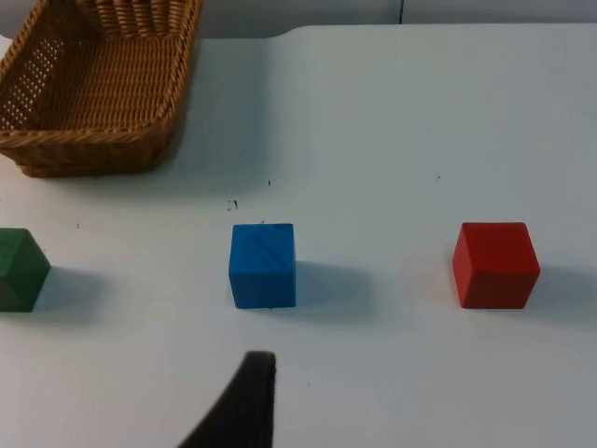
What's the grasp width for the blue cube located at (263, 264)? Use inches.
About 2.0 inches

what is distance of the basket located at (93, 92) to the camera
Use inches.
About 25.8 inches

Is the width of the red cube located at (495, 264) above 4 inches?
Nope

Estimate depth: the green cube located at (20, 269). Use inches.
About 17.7 inches

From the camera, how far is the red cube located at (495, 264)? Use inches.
About 16.5 inches

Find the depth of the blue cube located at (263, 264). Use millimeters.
About 429 millimeters

